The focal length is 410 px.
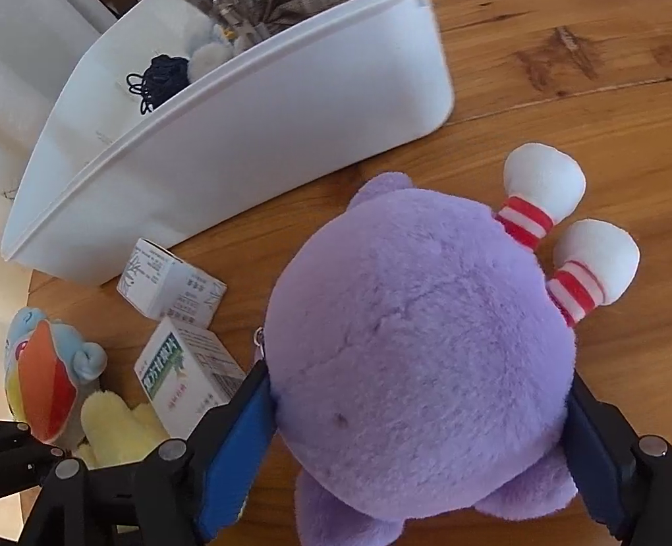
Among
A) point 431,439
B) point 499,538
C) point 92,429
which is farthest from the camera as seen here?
point 92,429

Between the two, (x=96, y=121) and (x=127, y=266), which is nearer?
(x=127, y=266)

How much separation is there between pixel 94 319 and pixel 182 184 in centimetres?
15.7

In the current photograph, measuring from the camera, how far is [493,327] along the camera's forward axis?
0.081 m

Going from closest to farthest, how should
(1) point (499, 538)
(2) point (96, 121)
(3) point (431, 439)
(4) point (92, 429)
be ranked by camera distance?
(3) point (431, 439), (1) point (499, 538), (4) point (92, 429), (2) point (96, 121)

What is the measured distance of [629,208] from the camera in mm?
123

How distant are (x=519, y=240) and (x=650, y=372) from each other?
7.2cm

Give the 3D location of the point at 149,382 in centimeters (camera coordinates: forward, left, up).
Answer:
(16.2, 8.4, -4.8)

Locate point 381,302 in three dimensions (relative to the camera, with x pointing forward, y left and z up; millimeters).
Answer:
(86, -9, -6)

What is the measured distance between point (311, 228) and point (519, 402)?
131 mm

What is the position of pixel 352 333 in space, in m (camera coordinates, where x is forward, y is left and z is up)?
(0.088, -0.003, -0.013)

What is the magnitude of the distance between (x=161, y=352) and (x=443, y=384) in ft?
0.423

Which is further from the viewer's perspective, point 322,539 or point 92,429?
point 92,429

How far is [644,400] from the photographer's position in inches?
3.98

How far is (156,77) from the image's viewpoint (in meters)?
0.195

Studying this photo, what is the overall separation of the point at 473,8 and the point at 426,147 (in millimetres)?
111

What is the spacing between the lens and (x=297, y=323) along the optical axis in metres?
0.097

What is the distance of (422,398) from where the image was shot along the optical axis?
0.262 ft

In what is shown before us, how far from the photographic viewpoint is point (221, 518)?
0.230ft

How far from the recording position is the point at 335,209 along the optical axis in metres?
0.186

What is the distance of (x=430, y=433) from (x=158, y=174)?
150mm

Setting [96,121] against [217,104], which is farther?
[96,121]

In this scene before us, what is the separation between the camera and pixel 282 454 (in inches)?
6.25
